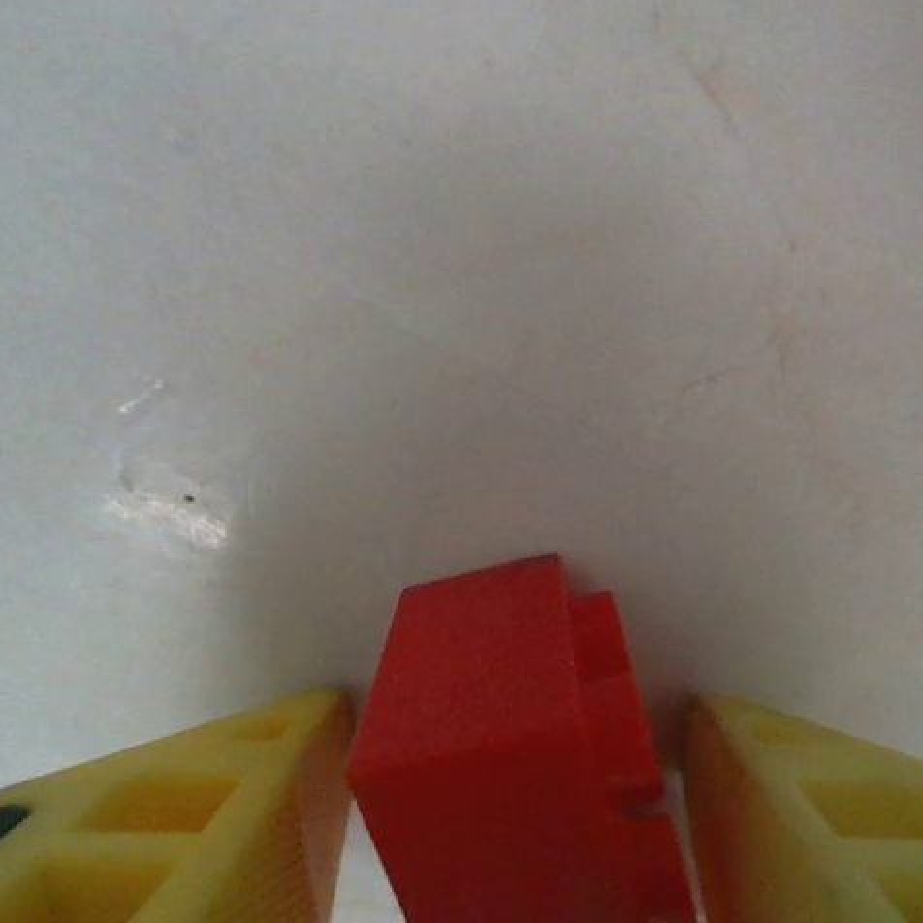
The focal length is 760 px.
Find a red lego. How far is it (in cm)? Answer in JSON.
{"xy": [483, 691], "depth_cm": 6.2}
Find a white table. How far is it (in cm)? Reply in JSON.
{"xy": [474, 225], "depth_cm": 7.6}
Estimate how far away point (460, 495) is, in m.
0.084
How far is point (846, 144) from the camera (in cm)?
7.3
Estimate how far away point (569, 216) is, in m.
0.075
